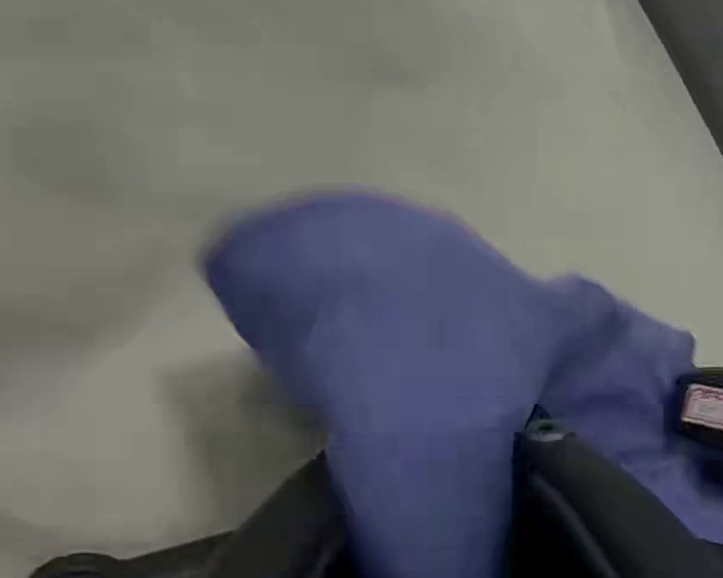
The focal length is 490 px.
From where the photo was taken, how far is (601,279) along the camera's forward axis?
274 millimetres

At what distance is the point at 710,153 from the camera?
0.707 metres

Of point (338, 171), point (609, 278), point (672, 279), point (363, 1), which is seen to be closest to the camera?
point (338, 171)

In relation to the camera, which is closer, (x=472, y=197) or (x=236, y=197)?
(x=236, y=197)

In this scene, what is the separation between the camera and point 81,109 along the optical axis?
4.90 inches

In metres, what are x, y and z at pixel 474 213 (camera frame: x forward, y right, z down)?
(0.220, 0.052, -0.034)

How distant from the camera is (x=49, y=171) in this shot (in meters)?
0.116

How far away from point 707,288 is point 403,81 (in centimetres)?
38.8

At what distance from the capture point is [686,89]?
32.75 inches

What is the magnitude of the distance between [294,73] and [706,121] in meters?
1.019

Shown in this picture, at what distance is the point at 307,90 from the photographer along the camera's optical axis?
181mm

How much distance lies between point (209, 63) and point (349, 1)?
3.84 inches

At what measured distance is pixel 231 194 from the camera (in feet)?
0.490

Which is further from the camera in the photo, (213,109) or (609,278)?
(609,278)

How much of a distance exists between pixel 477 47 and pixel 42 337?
283mm

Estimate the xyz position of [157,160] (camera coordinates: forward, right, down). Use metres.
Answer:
(0.137, -0.062, -0.035)

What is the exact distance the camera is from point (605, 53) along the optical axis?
19.07 inches

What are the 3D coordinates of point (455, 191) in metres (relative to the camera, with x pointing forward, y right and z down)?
(0.216, 0.042, -0.044)

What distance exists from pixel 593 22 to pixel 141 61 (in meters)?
0.574

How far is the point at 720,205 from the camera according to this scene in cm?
58.8

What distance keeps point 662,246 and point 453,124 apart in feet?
0.822

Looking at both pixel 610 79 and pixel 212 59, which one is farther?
pixel 610 79

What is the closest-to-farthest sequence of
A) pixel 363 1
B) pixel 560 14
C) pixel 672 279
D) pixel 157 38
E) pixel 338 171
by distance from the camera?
pixel 157 38
pixel 338 171
pixel 363 1
pixel 672 279
pixel 560 14
